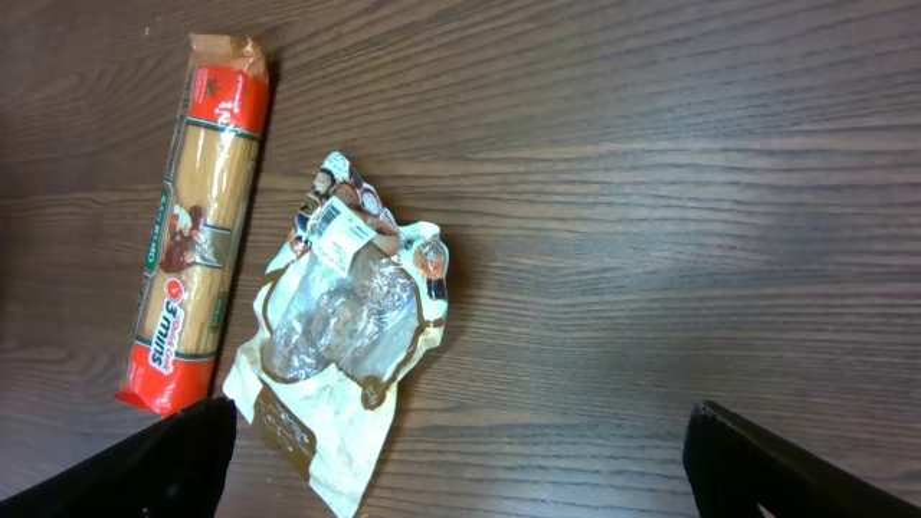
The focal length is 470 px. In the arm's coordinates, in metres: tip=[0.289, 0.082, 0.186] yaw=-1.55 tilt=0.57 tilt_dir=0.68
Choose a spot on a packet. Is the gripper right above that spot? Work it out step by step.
Packet: pixel (350, 307)
Going straight down, the gripper lands at: (579, 320)
Offset right in the picture ≈ -0.143 m
Offset up in the picture ≈ 0.004 m
Picture right, in the arm's axes = (cos(yaw), sin(yaw)) = (cos(-1.55), sin(-1.55)) = (0.021, -1.000)
Picture up, in the arm's axes = (-sin(yaw), cos(yaw)) = (1.000, 0.021)
Move = offset right × picture right + offset up × picture up = -0.143 × (0.021, -1.000) + 0.004 × (1.000, 0.021) = (0.001, 0.143) m
Target = tip + move = (0.289, 0.082) + (0.001, 0.143) = (0.290, 0.225) m
Length of the move = √(0.001² + 0.143²) = 0.143 m
Lined up (within 0.02 m)? 0.143 ≥ 0.02, so no
